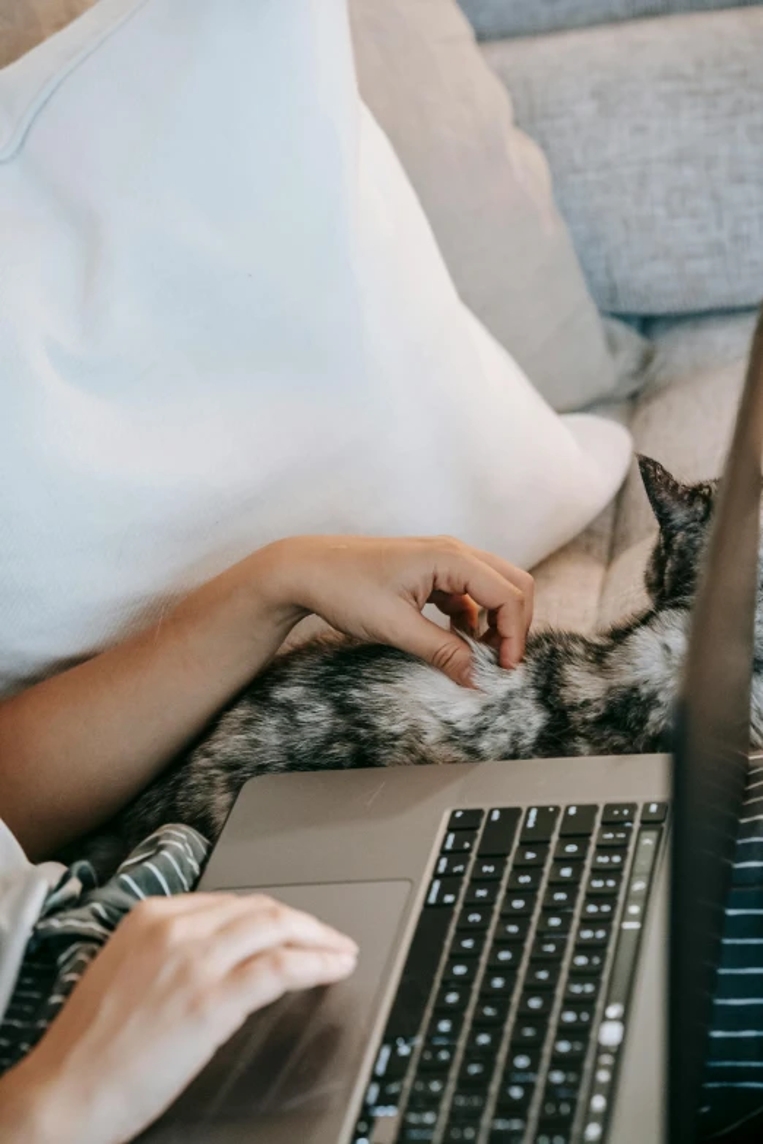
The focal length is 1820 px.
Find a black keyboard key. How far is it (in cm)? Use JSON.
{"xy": [418, 973], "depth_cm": 97.6}
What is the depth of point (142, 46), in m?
1.161
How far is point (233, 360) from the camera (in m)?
1.205
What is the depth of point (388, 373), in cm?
124.8
